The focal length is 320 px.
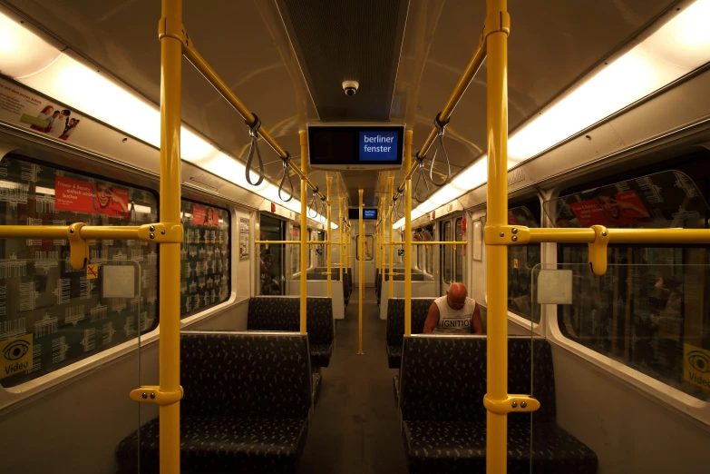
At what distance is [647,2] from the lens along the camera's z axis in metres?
1.20

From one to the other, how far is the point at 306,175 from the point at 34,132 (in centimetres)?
170

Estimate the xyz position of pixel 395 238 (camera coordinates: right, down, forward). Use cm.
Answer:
(187, 6, 1471)

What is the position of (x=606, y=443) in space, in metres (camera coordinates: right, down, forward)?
(1.33, 1.09, 1.70)

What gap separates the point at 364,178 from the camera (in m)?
5.68

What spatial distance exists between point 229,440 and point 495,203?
7.24ft

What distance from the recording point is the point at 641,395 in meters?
1.60

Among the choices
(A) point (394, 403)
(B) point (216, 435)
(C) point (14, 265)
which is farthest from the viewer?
(A) point (394, 403)

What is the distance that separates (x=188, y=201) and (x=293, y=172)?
4.97 ft

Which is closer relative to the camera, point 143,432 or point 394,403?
point 143,432

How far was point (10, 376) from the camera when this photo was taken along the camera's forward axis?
165 centimetres

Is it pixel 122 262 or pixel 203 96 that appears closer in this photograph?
pixel 122 262

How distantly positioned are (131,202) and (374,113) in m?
2.17

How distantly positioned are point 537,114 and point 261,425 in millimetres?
2856

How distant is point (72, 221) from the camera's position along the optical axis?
2125 millimetres

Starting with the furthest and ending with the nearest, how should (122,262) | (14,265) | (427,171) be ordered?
(427,171) > (14,265) > (122,262)

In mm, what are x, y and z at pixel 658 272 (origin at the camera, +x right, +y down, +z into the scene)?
(1483, 175, 1563)

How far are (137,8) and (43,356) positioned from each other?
1960 mm

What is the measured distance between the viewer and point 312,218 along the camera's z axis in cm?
903

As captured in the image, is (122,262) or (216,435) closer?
(122,262)

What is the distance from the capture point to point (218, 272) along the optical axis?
4305 millimetres

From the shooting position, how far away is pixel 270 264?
6.21m

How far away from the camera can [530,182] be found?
2.75 m
